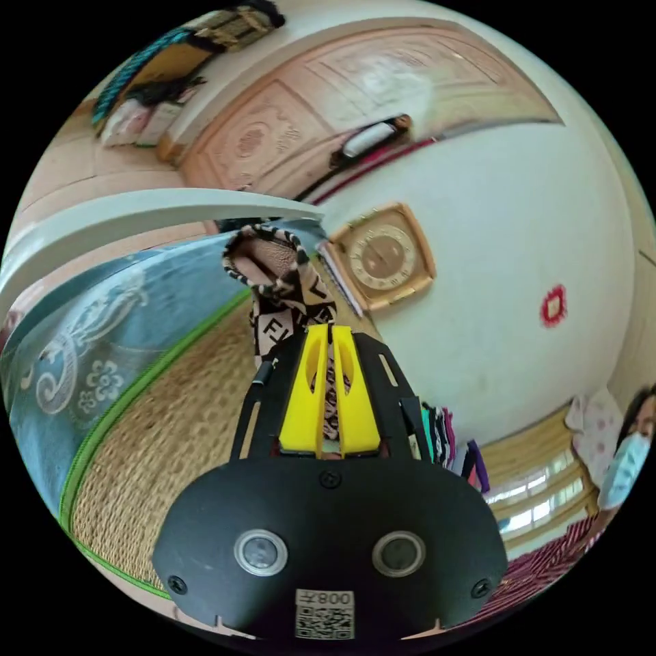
Checking: how far is point (350,319) from my camera right now? Use a full sentence.
In camera coordinates, point (350,319) has a depth of 666 mm.
